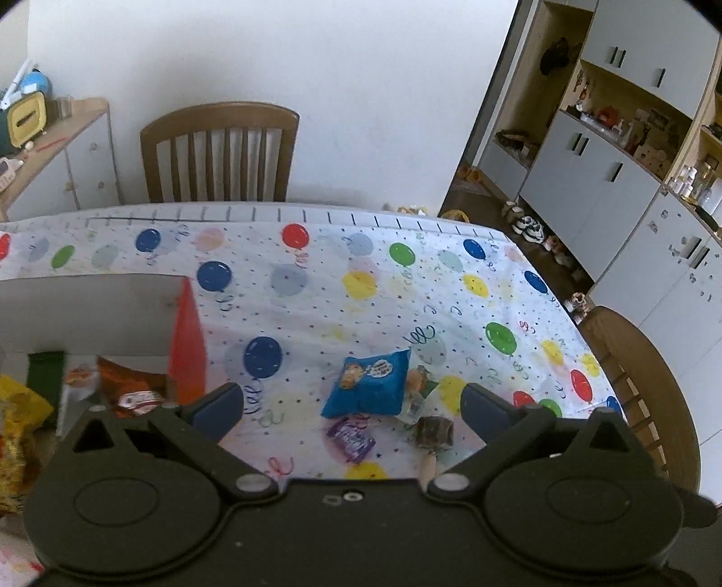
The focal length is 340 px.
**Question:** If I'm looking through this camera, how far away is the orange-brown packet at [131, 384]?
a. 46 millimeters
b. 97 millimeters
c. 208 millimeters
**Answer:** c.

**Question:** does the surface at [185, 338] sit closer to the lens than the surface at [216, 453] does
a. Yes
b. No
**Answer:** b.

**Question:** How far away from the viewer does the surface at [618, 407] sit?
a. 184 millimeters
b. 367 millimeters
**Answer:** b.

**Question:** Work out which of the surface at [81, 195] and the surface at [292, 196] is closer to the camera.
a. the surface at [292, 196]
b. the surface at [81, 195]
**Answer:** b.

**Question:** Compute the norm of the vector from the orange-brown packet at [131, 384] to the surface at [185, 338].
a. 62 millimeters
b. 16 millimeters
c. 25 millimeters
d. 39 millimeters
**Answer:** a.

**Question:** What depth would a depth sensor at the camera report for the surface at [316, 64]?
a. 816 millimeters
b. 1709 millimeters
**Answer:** a.

